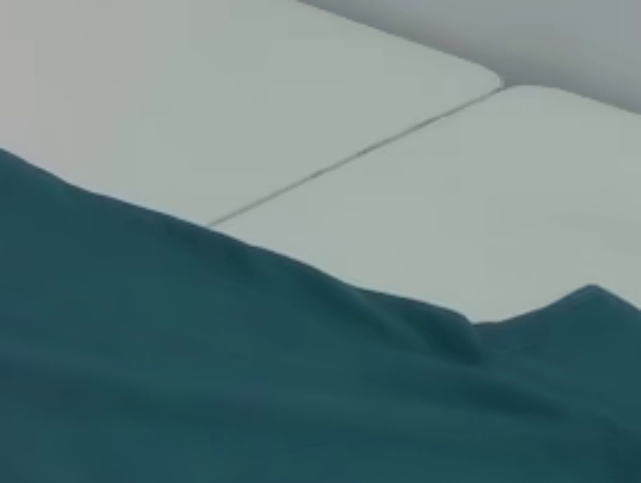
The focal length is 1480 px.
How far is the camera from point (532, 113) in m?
0.80

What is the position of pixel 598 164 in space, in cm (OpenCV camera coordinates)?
(13.9, -3.9, 74.5)

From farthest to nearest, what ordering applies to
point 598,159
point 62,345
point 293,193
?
point 598,159 → point 293,193 → point 62,345

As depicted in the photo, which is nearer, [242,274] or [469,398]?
[469,398]

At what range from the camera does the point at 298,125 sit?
2.396 ft

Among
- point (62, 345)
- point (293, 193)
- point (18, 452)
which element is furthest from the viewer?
point (293, 193)

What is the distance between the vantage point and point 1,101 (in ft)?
2.29

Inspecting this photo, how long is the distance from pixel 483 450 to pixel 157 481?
107 millimetres

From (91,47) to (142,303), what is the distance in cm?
29.1

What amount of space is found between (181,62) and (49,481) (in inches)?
15.67

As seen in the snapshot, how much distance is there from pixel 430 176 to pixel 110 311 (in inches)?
8.73

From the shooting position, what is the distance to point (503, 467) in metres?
0.47

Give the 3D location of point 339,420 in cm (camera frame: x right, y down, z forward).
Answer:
(0.6, 5.8, 47.7)

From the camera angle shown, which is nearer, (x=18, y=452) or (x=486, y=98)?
(x=18, y=452)

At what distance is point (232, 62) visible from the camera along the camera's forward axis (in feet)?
2.63

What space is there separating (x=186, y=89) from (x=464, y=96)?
6.18 inches

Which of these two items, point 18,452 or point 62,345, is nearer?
point 18,452

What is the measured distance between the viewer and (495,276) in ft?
1.99

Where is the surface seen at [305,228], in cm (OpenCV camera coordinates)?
(-0.6, -0.6, 62.1)

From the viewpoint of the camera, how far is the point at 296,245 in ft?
1.99

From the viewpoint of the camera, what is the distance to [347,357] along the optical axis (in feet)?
1.69

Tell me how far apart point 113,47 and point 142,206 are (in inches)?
8.49

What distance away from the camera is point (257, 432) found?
46.4 cm
